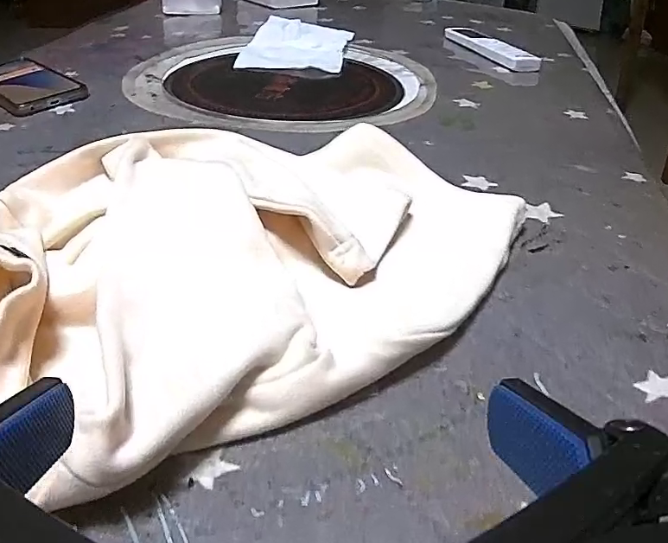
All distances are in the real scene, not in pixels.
Going straight from the spot at pixel <67, 357> to the spot at pixel <368, 411> covers 12.9 centimetres.
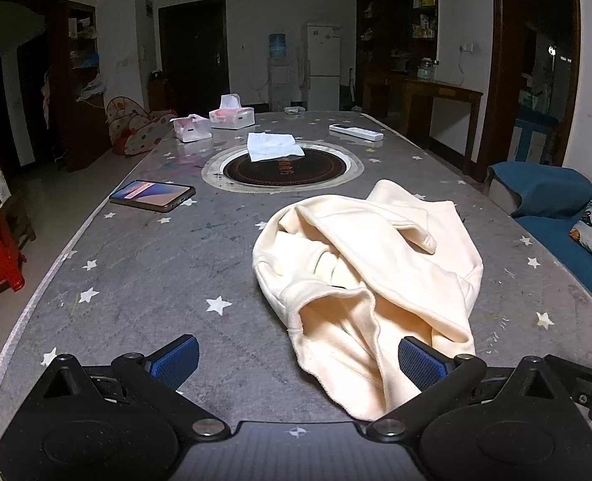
Going straight from the spot at pixel <494, 127> to the spot at pixel <543, 109> covers 155.8 centimetres.
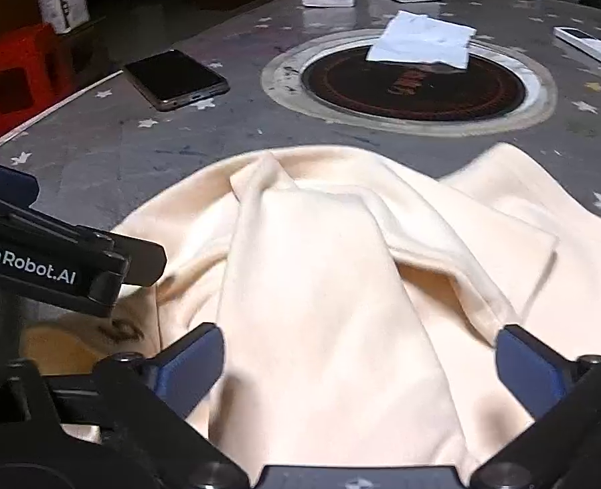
Going straight from the spot at pixel <371, 171> to the spot at pixel <468, 181> covers 5.7 centimetres.
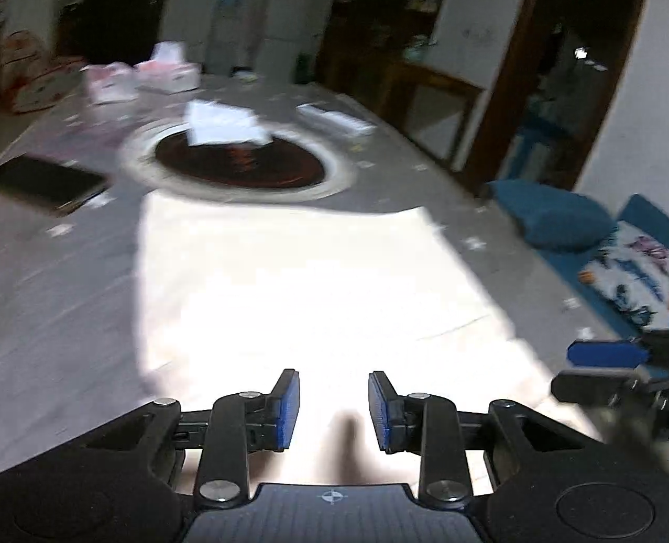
Going straight from the spot at pixel <286, 51> to the spot at pixel <445, 58> covers 223.5 centimetres.
